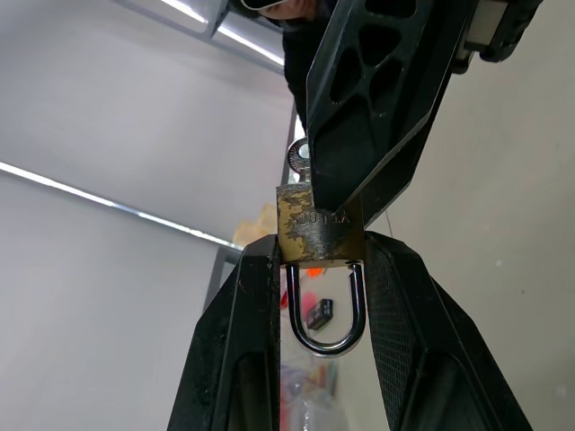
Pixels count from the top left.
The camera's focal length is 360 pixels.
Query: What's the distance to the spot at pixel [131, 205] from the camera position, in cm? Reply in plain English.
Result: Relative to the camera, the spot at pixel [131, 205] sits at a depth of 94.7 centimetres.
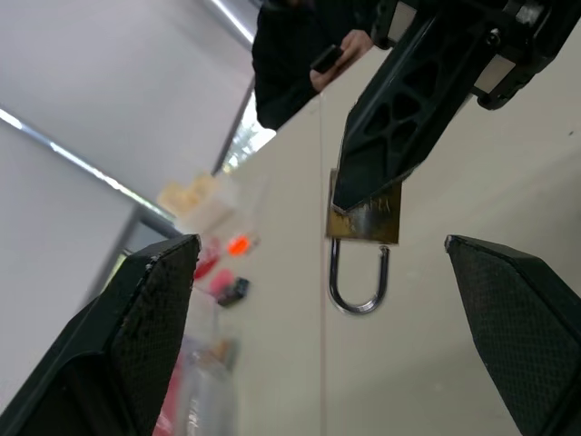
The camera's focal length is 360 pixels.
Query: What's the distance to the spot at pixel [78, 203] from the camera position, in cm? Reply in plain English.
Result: Relative to the camera, the spot at pixel [78, 203] sits at a depth of 85.2 centimetres.
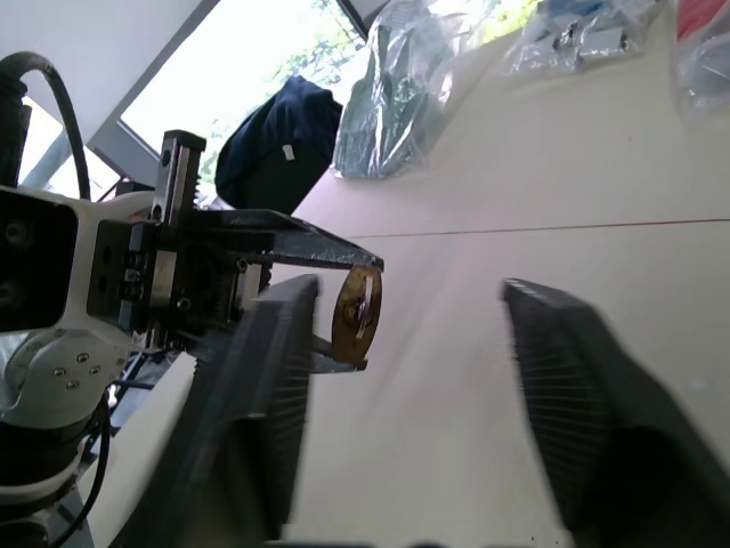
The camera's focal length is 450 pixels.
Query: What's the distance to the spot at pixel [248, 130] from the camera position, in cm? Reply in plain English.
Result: Relative to the camera, the spot at pixel [248, 130] sits at a depth of 98.8 centimetres.
